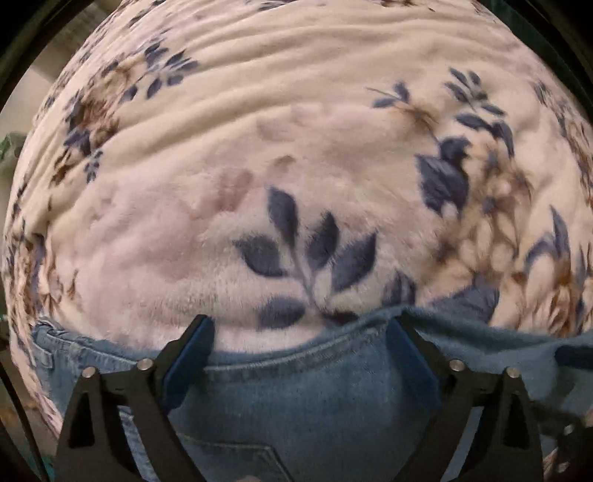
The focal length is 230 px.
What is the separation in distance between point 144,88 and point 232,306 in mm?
291

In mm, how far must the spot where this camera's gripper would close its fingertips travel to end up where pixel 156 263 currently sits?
102

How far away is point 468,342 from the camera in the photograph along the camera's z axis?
10.5 cm

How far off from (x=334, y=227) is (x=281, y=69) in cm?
17.0

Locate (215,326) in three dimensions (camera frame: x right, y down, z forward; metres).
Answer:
(-0.049, 0.045, 0.122)

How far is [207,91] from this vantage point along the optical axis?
6.78 inches

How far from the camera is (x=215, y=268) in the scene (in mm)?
133

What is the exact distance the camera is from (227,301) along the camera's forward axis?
125mm

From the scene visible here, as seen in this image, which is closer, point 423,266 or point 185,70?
point 423,266

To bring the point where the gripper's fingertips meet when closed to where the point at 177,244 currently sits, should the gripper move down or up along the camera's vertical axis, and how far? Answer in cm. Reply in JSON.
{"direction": "up", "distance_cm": 3.9}

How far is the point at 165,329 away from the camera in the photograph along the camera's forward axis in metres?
0.125

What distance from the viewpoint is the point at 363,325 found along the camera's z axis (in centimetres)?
11.9

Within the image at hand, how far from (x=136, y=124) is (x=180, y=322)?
0.218 metres

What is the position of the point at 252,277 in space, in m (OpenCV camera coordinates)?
(-0.026, 0.016, 0.130)

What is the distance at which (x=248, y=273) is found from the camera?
5.14 inches

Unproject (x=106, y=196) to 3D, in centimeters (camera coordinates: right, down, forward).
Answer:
(-18.4, -5.1, 15.5)

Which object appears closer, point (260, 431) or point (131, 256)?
point (260, 431)

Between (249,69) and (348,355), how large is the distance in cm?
25.8

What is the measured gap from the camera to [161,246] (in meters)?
0.138

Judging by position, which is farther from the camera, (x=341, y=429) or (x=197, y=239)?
(x=197, y=239)

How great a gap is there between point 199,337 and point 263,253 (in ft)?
0.198

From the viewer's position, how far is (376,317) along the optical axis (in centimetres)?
11.8

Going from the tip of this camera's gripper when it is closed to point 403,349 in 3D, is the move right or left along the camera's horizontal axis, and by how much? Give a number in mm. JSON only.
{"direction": "right", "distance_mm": 51}

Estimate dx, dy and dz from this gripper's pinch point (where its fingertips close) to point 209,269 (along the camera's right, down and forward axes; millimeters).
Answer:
(-55, -23, 2)
